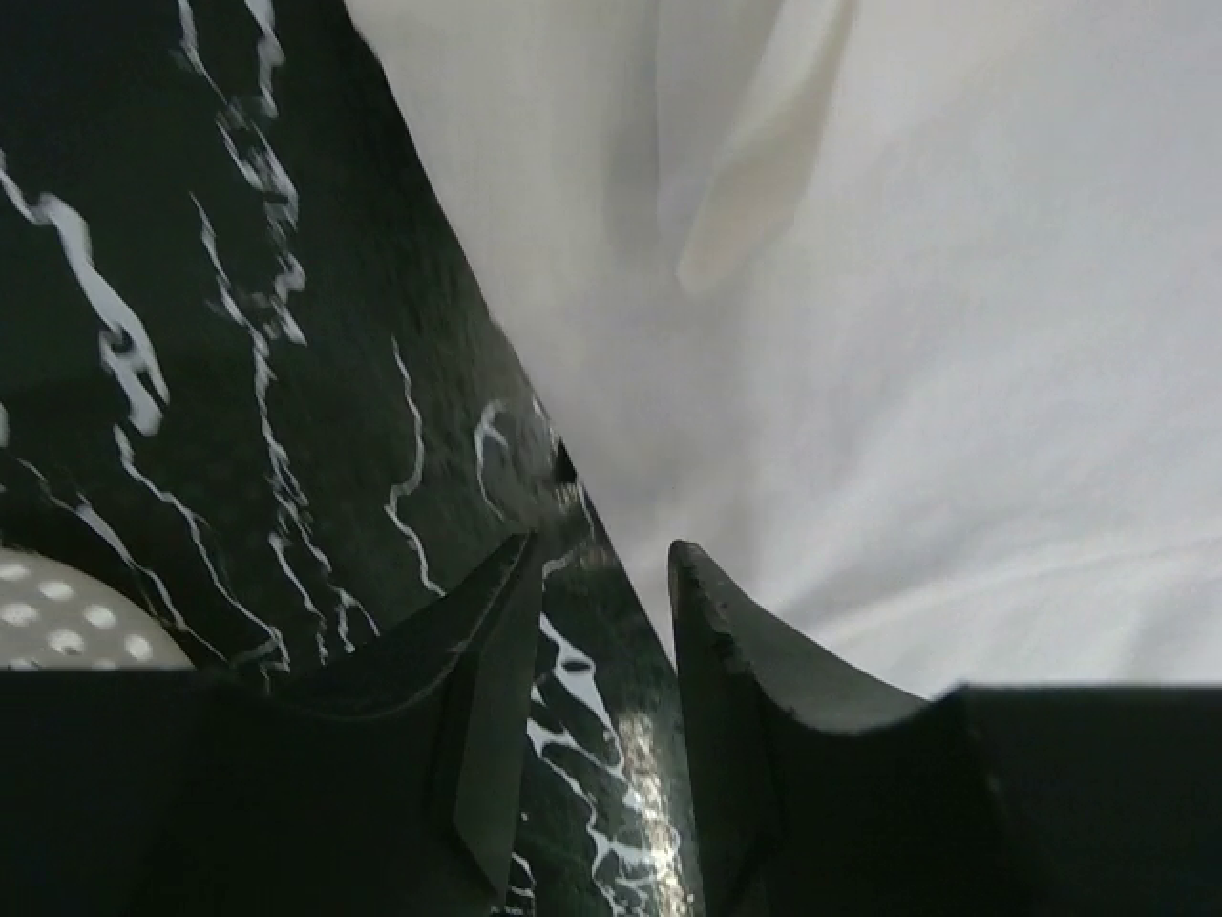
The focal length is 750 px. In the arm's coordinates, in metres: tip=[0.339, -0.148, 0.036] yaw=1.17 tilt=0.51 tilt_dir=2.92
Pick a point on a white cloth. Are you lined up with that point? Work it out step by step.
White cloth: at (850, 281)
Spot straight below the gripper: (612, 524)
Gap right in the image ≈ 0.044 m
Gap up in the image ≈ 0.055 m
Image right, in the arm's axes = (cos(yaw), sin(yaw)) = (cos(1.17), sin(1.17)) = (0.390, 0.921)
Image up, in the arm's axes = (-sin(yaw), cos(yaw)) = (-0.921, 0.390)
Move = gap right * image right + gap up * image up = 0.044 * (0.390, 0.921) + 0.055 * (-0.921, 0.390) = (-0.033, 0.062) m
New position = tip + move = (0.339, -0.148) + (-0.033, 0.062) = (0.306, -0.086) m
Distance to move = sqrt((-0.033)^2 + 0.062^2) = 0.070 m
Lined up (within 0.02 m)? 0.070 >= 0.02, so no
